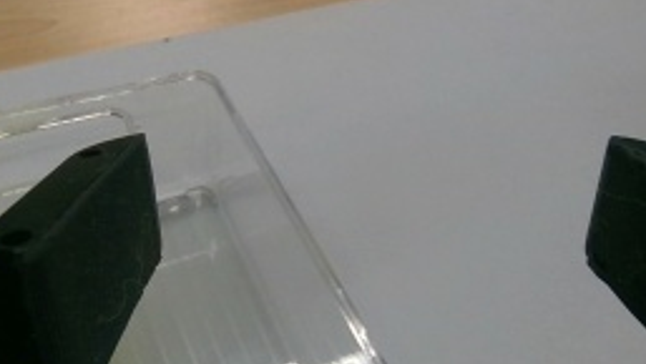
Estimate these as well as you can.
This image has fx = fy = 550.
Depth comparison of the point at 325,94 and the point at 79,232: the farther is the point at 325,94.
Of the two, the point at 451,41 and the point at 209,262, the farther is the point at 451,41.
The photo places the point at 486,109 at a depth of 34.7 centimetres.
Of the point at 192,166 and the point at 199,294, the camera is closer to the point at 199,294.
The point at 486,109 and the point at 199,294 sit about 21.4 centimetres from each other.
The 3D distance between the point at 79,232 and the point at 209,262 comes to 18.0 centimetres.
